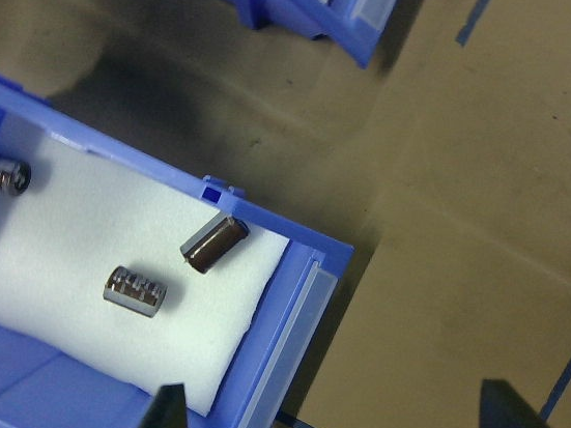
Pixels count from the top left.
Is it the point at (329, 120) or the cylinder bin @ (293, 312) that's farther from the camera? The point at (329, 120).
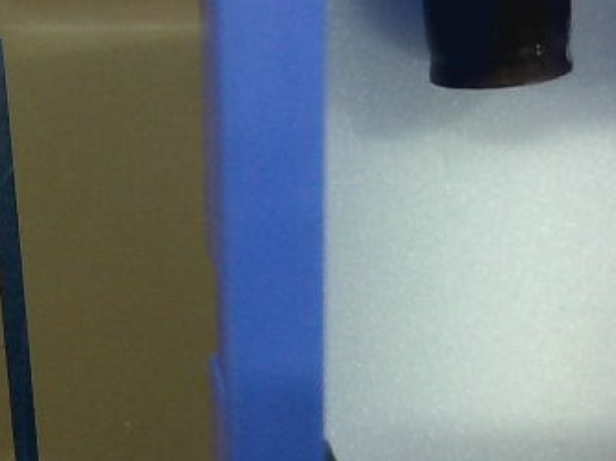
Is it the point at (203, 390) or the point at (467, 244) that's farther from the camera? The point at (203, 390).
